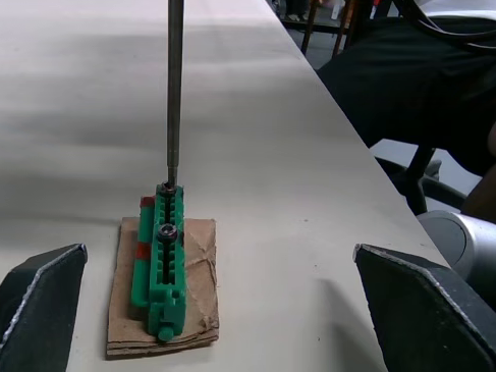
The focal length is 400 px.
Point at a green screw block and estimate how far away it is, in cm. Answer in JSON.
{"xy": [160, 273], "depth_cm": 9.5}
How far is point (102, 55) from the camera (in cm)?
26.1
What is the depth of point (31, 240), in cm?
12.9
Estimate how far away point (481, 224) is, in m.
0.27
